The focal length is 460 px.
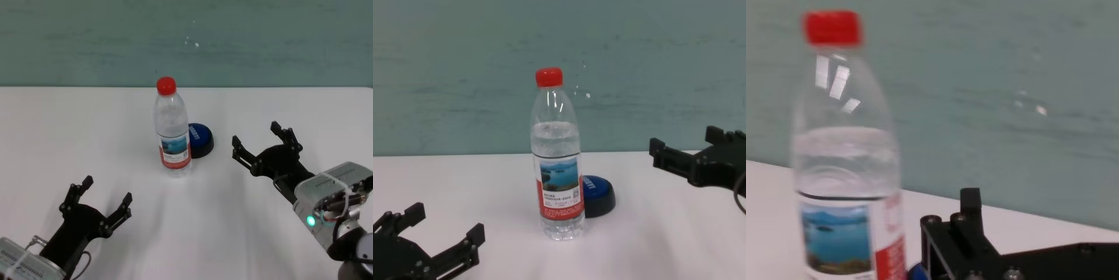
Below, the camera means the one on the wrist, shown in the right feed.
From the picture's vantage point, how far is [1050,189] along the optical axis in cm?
52.9

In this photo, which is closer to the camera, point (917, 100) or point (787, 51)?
point (917, 100)

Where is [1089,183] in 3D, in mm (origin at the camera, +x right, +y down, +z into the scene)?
(172, 47, 504)

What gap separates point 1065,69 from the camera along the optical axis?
1.600 feet

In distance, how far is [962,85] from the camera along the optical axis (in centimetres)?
55.4

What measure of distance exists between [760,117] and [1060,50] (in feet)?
1.59

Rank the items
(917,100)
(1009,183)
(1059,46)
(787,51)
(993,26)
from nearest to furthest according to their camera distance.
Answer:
(1059,46), (993,26), (1009,183), (917,100), (787,51)

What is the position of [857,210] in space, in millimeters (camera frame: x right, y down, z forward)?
(-42, 40, 266)

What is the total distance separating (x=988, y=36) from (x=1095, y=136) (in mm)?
162

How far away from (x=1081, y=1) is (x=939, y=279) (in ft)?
1.30

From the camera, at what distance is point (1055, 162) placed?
0.52 metres

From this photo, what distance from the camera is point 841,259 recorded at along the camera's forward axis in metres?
0.27

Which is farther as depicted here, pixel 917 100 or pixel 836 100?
pixel 917 100

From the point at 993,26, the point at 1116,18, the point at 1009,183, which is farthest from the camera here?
the point at 1009,183

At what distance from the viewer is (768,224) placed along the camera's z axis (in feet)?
1.76

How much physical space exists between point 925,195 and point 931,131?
0.283 feet

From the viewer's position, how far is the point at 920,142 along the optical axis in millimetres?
605

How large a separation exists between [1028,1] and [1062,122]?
0.445ft

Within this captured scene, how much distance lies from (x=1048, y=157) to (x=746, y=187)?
40.8 centimetres

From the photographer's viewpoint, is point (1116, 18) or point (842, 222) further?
point (1116, 18)

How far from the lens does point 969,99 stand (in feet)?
1.82

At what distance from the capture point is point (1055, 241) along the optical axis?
480mm

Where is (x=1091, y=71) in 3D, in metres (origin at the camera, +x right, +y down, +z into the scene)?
(0.165, -0.071, 0.474)
